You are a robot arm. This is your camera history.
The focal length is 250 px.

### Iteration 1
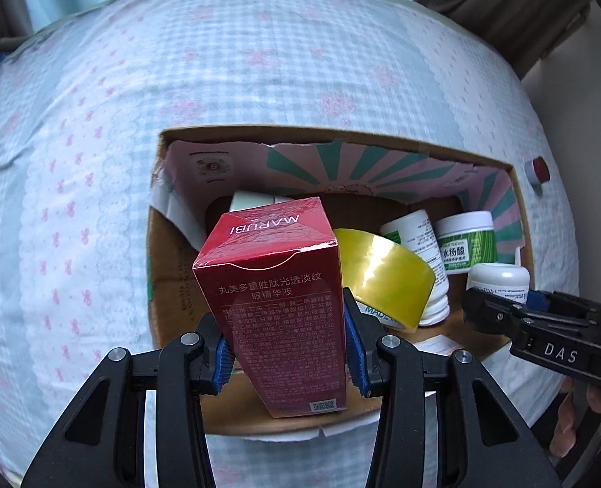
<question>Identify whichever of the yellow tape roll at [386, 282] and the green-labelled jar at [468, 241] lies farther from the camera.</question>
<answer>I'd go with the green-labelled jar.</answer>

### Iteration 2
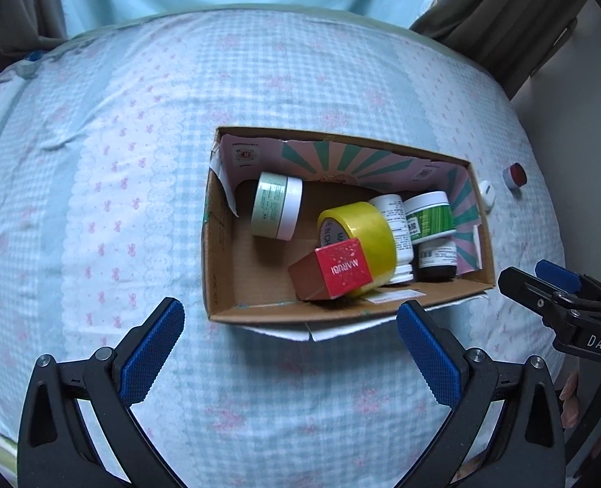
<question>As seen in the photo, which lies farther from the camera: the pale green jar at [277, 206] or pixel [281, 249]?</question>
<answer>Probably pixel [281, 249].</answer>
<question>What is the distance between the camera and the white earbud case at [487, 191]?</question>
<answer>Somewhere near 14.5 inches.</answer>
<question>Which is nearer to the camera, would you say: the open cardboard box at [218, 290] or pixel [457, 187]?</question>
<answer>The open cardboard box at [218, 290] is closest.</answer>
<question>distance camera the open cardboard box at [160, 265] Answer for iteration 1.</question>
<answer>About 4.6 inches from the camera.</answer>
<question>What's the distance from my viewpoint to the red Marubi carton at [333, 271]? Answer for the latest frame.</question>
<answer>7.7 inches.</answer>

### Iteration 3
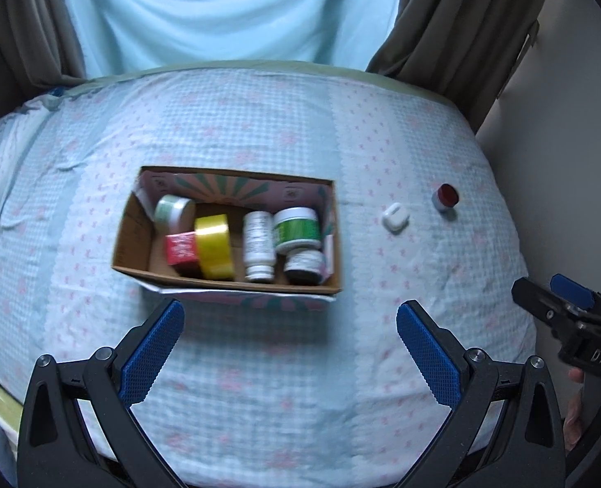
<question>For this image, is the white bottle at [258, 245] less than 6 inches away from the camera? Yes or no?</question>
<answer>no</answer>
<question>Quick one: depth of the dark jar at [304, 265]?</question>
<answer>The depth is 14.3 inches.</answer>
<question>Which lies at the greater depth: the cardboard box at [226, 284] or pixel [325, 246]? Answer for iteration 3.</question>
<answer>Probably pixel [325, 246].</answer>
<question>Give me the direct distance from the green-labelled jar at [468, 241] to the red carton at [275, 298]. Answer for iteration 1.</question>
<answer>Best guess: 8.2 inches.</answer>
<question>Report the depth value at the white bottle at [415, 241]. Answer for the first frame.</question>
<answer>Roughly 8.0 inches from the viewpoint.</answer>
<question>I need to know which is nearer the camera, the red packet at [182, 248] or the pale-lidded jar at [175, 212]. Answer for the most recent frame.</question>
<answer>That's the red packet.</answer>
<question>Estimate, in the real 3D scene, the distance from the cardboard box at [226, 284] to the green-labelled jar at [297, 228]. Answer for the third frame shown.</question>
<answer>Roughly 5.2 inches.</answer>
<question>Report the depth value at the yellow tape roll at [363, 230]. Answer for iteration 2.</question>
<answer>Maybe 8.7 inches.</answer>
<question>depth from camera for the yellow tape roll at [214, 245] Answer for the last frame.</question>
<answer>About 12.5 inches.</answer>
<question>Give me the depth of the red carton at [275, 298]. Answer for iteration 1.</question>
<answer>That's 3.0 inches.</answer>
